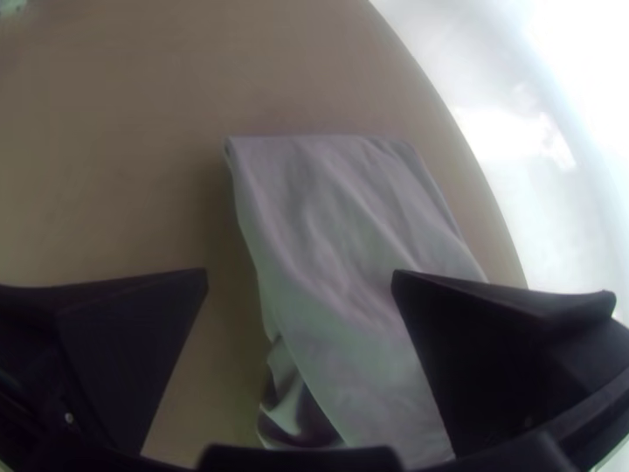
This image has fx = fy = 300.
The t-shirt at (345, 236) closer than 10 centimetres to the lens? no
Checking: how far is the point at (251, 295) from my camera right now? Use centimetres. ~20.4 centimetres
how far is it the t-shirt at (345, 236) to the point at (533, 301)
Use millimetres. ~146 millimetres
